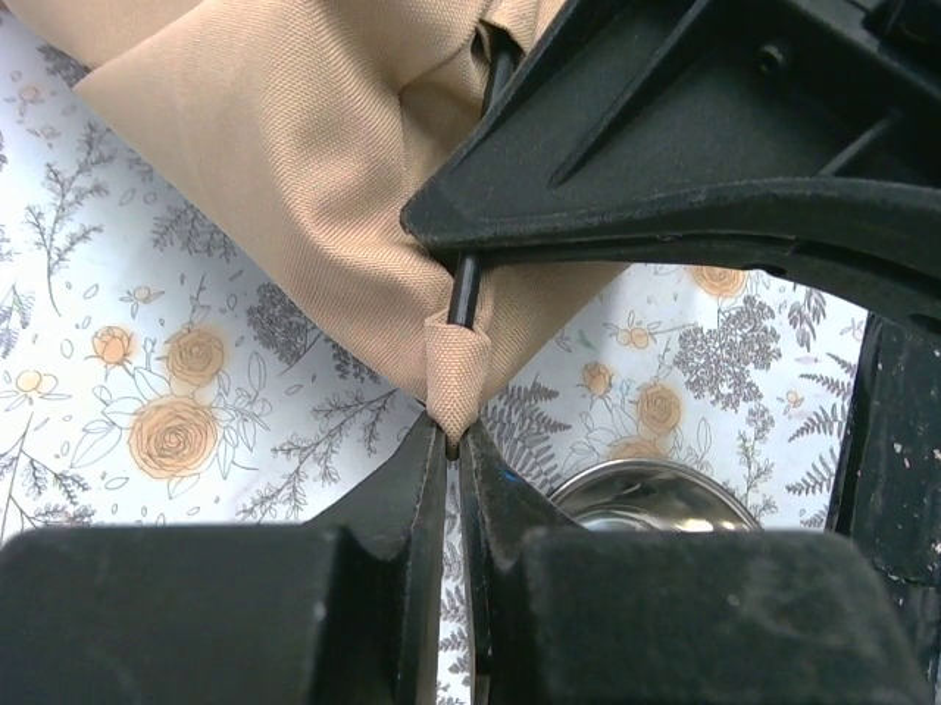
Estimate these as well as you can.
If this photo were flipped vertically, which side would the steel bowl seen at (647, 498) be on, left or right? Right.
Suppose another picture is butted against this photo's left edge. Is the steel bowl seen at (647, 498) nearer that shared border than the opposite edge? No.
